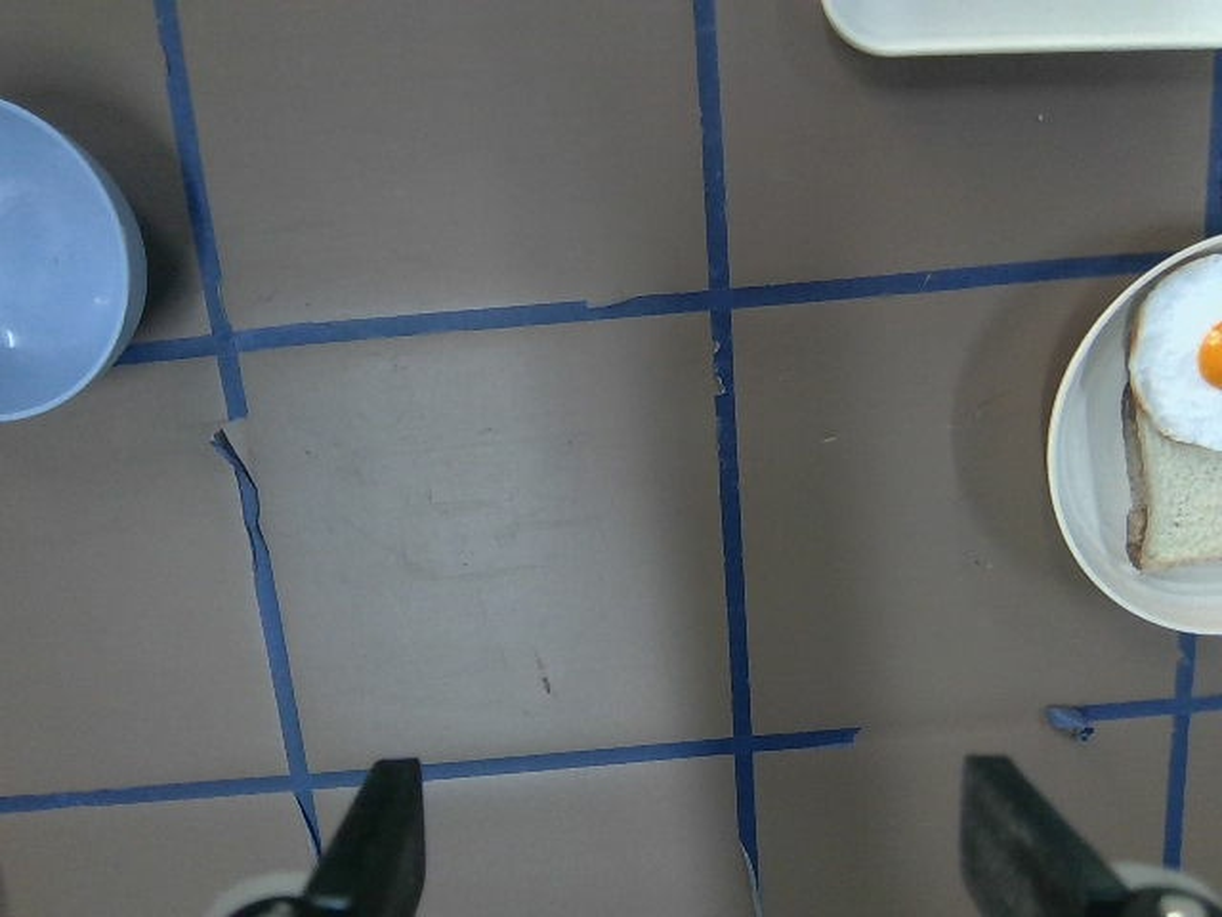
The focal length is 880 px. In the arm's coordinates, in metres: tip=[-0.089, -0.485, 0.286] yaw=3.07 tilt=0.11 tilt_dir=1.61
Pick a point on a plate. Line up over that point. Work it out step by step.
Plate: at (1089, 476)
Where the gripper would land: (633, 455)
Offset right in the image: about 0.226 m
Offset up in the image: about -0.013 m
Image right, in the arm's axes = (cos(yaw), sin(yaw)) = (cos(3.07), sin(3.07)) = (-0.997, 0.072)
Image up, in the arm's axes = (-sin(yaw), cos(yaw)) = (-0.072, -0.997)
Move = offset right * image right + offset up * image up = 0.226 * (-0.997, 0.072) + (-0.013) * (-0.072, -0.997) = (-0.224, 0.029) m
Target = tip + move = (-0.089, -0.485) + (-0.224, 0.029) = (-0.313, -0.456) m
Length of the move = sqrt((-0.224)^2 + 0.029^2) = 0.226 m
Already lined up (within 0.02 m)? 0.226 >= 0.02, so no
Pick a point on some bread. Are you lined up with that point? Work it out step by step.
Bread: at (1173, 476)
Where the gripper would land: (633, 455)
Offset right in the image: about 0.261 m
Offset up in the image: about -0.011 m
Image right, in the arm's axes = (cos(yaw), sin(yaw)) = (cos(3.07), sin(3.07)) = (-0.997, 0.072)
Image up, in the arm's axes = (-sin(yaw), cos(yaw)) = (-0.072, -0.997)
Move = offset right * image right + offset up * image up = 0.261 * (-0.997, 0.072) + (-0.011) * (-0.072, -0.997) = (-0.259, 0.030) m
Target = tip + move = (-0.089, -0.485) + (-0.259, 0.030) = (-0.348, -0.455) m
Length of the move = sqrt((-0.259)^2 + 0.030^2) = 0.261 m
Lined up (within 0.02 m)? 0.261 >= 0.02, so no
